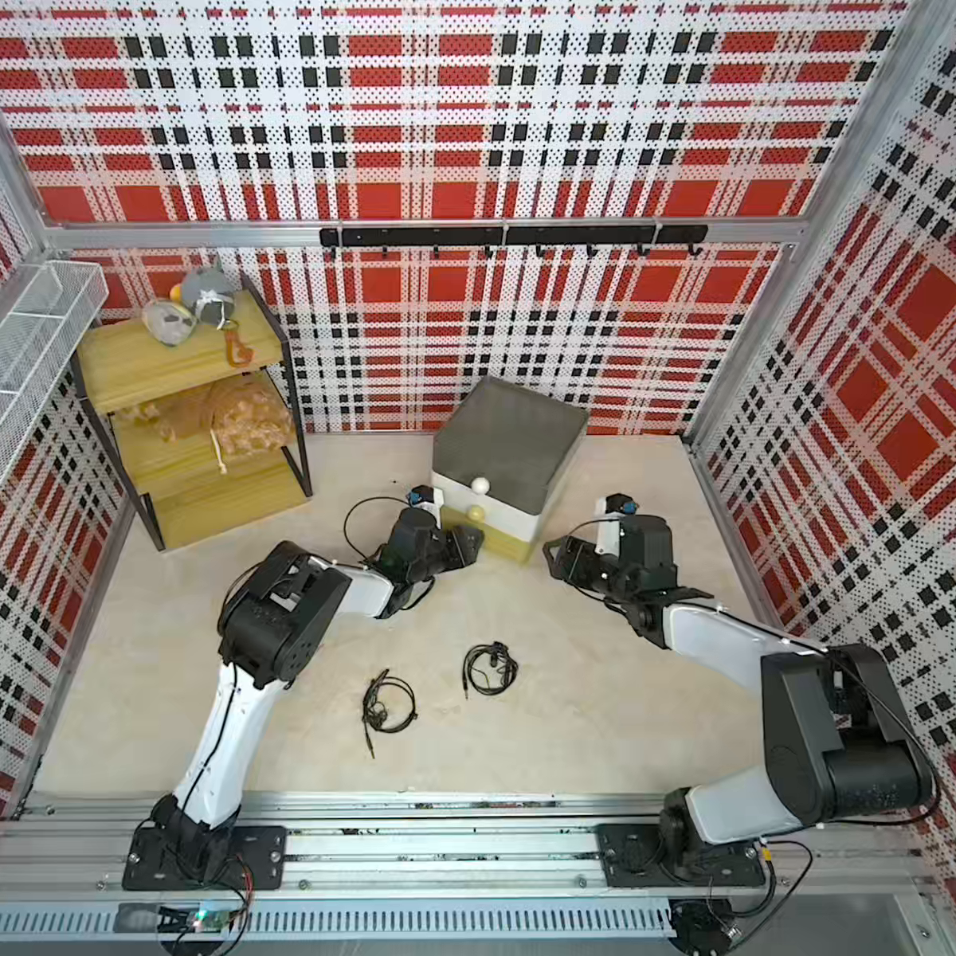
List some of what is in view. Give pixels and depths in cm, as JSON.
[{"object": "brown plush toy", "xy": [244, 416], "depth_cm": 89.9}, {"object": "orange carabiner clip", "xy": [246, 357], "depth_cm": 87.0}, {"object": "wooden three-tier shelf", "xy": [200, 441], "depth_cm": 96.8}]
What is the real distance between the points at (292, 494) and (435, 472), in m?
0.31
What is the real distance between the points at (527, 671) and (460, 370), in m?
0.59
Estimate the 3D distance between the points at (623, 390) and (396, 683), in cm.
75.3
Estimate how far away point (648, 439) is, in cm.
129.1
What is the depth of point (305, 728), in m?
0.86
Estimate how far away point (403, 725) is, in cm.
85.1
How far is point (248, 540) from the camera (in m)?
1.09
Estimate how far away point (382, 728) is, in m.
0.86
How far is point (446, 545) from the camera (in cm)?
94.2
